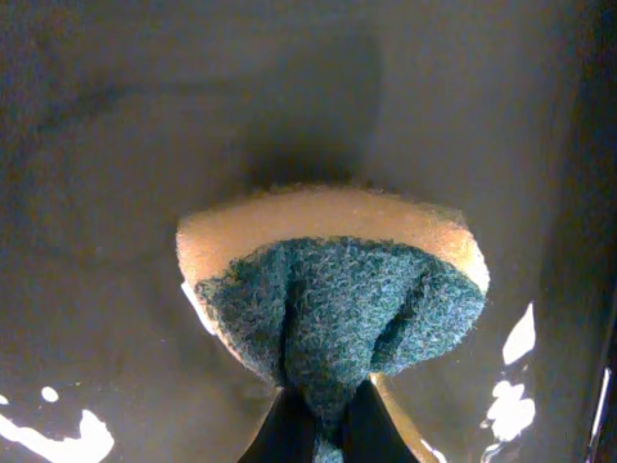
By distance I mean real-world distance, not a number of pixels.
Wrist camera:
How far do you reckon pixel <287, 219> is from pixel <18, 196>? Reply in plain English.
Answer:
About 56 mm apart.
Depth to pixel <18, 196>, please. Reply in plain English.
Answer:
Pixel <18, 196> sits about 89 mm away.
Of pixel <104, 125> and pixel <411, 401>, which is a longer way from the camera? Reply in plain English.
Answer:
It would be pixel <411, 401>.
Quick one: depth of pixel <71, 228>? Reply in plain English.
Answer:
It's 92 mm away.
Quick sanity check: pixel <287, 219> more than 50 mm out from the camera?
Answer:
yes
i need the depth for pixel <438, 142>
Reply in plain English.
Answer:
Around 89 mm.
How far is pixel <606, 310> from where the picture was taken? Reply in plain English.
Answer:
Roughly 103 mm.
